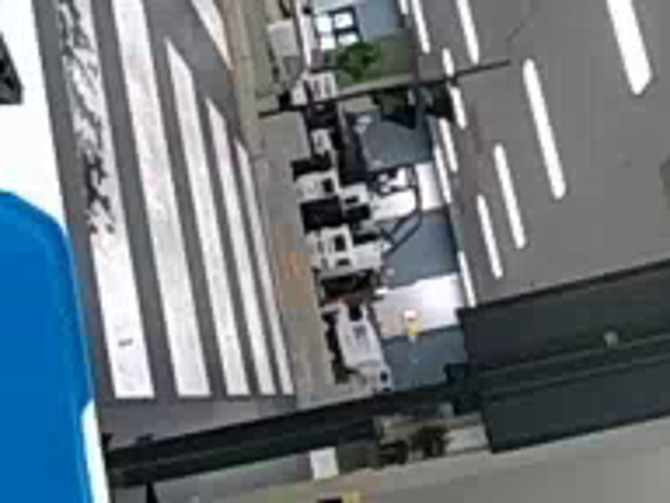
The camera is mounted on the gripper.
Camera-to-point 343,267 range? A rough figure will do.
8.5 m
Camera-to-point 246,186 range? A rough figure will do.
6.5 m
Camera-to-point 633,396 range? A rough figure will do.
1.7 m
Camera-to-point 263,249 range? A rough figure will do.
6.7 m
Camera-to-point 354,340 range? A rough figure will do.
8.6 m
